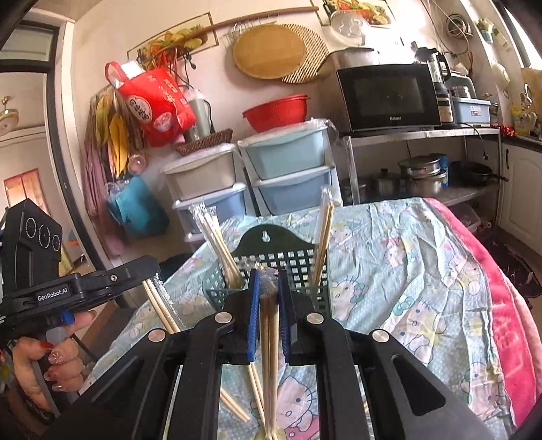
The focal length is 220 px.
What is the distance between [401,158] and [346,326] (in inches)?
46.05

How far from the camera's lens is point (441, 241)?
0.363m

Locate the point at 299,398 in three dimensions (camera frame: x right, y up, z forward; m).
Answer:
(0.035, -0.214, 0.190)

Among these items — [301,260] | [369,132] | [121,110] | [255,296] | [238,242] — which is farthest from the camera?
[121,110]

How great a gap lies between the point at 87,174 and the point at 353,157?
1.502 metres

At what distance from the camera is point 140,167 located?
3.311 ft

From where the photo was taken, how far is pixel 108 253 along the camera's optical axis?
3.855 ft

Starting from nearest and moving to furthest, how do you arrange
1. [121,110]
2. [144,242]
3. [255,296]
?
[255,296]
[121,110]
[144,242]

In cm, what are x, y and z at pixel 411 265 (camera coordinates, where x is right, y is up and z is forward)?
(27.2, -8.6, 34.2)

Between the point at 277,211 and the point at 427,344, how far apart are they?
73.8 centimetres

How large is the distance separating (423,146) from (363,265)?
1.157 metres

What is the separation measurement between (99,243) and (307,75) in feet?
5.541

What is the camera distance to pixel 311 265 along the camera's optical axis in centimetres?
30.2

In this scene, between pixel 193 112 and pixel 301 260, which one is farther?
pixel 193 112

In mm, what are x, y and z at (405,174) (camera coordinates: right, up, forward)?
(640, 217, 861)

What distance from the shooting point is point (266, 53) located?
0.855m

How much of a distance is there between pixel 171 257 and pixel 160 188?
45.1 centimetres

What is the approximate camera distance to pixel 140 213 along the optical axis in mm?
991

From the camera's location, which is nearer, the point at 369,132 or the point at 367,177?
the point at 369,132

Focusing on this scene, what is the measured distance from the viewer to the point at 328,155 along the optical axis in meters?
0.797

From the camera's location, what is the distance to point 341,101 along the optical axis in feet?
2.335

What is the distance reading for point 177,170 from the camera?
787 millimetres

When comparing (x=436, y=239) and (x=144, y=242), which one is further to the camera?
(x=144, y=242)
